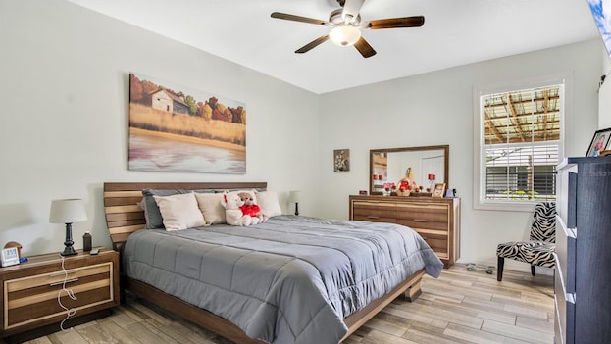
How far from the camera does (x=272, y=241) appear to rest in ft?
8.00

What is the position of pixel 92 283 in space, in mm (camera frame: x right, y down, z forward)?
(-1771, 931, 2569)

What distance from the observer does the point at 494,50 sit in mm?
3787

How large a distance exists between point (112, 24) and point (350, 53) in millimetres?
2655

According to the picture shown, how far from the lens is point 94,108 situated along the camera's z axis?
300 centimetres

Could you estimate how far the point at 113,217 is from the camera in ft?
9.89

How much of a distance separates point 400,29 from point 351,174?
2661mm

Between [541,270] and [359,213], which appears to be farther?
[359,213]

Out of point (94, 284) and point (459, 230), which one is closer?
point (94, 284)

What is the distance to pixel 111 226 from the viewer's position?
2.99 metres

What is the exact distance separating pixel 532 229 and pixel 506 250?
56 centimetres

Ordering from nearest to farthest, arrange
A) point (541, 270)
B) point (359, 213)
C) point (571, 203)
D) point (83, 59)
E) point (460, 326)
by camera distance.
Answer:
point (571, 203) < point (460, 326) < point (83, 59) < point (541, 270) < point (359, 213)

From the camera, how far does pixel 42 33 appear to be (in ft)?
8.87

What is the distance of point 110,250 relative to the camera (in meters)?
2.79

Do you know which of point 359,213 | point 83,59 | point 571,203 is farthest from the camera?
point 359,213

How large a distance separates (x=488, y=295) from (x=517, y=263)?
120cm

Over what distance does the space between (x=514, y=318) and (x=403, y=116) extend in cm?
310

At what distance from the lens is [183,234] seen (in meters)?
2.76

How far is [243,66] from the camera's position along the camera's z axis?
4.43 m

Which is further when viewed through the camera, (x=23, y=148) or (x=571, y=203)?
(x=23, y=148)

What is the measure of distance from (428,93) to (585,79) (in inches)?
69.0

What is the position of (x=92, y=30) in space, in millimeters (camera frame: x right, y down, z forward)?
(-2056, -1365, 2994)

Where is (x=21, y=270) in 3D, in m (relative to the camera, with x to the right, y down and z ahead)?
(-2.03, 0.71, 2.20)
